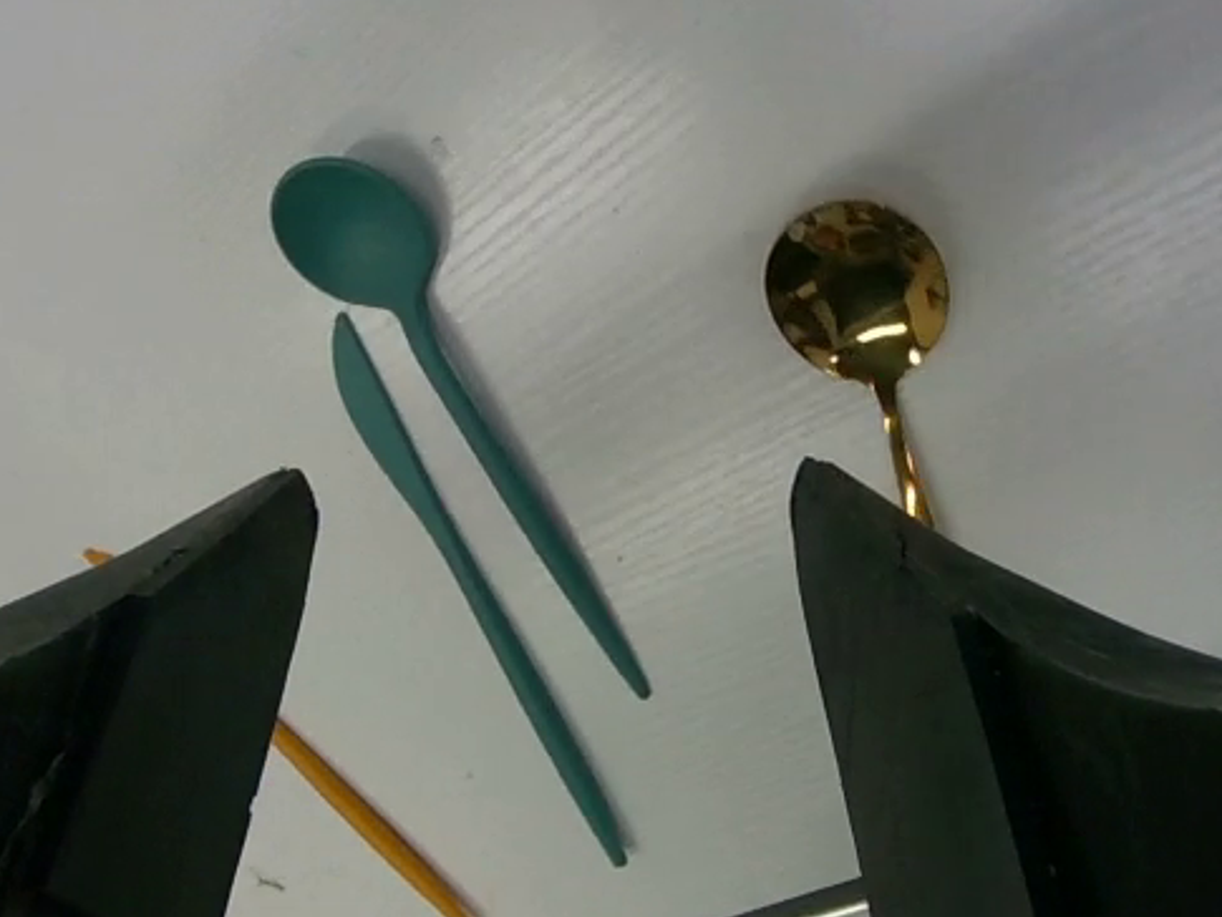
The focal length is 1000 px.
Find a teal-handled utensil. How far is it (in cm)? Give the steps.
Location: (366, 401)
Edges: (332, 336), (617, 864)
Size in pixels = √((617 - 332)² + (864 - 336)²) = 600 px
Real size ≈ 18.6 cm
Distance = focal length · real size / size in pixels = 1000 · 18.6 / 600 = 31.0 cm
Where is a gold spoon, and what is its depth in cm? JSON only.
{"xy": [860, 296], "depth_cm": 22.0}
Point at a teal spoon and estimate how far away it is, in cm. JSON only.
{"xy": [348, 227], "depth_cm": 26.0}
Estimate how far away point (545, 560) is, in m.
0.28
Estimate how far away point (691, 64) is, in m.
0.23
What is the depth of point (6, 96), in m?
0.29
